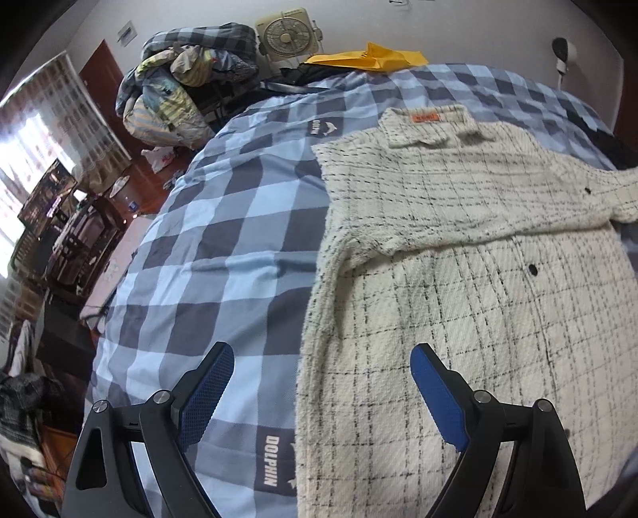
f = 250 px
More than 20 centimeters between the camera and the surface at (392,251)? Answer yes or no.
yes

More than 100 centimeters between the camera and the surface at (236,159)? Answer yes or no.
no

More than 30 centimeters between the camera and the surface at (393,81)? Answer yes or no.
yes

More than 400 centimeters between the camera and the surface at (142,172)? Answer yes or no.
no

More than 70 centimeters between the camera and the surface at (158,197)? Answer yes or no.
yes

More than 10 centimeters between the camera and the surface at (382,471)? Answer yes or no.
yes

